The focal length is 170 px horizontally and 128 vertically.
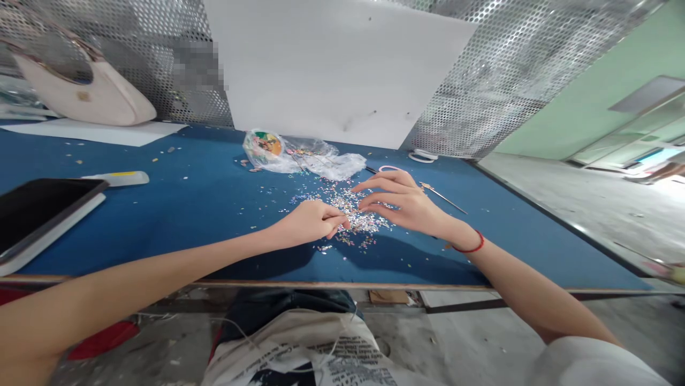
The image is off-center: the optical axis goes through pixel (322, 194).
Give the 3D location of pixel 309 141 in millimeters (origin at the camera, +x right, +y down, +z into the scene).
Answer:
(-45, -236, 572)

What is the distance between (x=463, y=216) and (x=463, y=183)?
0.707ft

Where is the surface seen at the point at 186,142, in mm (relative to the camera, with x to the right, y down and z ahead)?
(-386, -194, 481)

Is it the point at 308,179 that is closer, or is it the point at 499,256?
the point at 499,256

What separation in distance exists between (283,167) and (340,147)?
29.3 centimetres

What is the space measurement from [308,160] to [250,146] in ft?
0.50

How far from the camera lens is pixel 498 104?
0.56 m

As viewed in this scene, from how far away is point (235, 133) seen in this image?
0.58m

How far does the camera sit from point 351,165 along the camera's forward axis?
0.44 meters

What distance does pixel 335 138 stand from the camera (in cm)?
63.9

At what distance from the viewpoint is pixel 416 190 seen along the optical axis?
0.22m

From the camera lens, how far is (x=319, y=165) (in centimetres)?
46.3

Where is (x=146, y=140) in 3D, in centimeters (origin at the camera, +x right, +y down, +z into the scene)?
(-48.3, -19.7, 46.4)

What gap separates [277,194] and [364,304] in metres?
1.00

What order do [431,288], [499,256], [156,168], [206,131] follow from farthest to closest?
[206,131] > [156,168] > [431,288] > [499,256]

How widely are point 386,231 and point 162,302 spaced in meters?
1.22

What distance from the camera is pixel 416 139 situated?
660 millimetres

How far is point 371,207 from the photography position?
0.830 ft

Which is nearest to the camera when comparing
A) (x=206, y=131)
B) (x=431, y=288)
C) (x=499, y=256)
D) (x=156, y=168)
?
(x=499, y=256)

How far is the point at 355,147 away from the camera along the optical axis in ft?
2.10

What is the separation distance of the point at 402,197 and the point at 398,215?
38 millimetres

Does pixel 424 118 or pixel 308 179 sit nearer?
pixel 308 179

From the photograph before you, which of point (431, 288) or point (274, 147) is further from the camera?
point (274, 147)
